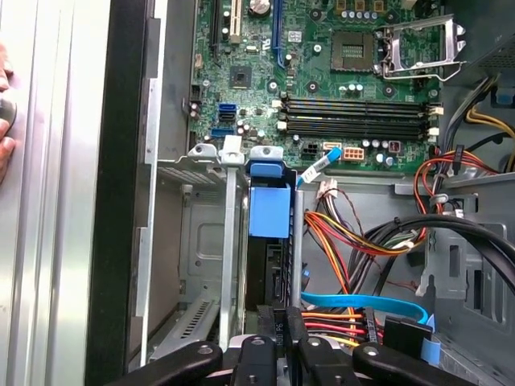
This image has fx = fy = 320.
Q1. Could you tell me the width of the small square chip at (240, 76)?
A: 0.4 in
B: 0.9 in
A1. B

Q2. Guess how far the motherboard is from the lens.
A: 37.1 in
B: 12.6 in
C: 21.6 in
A2. B

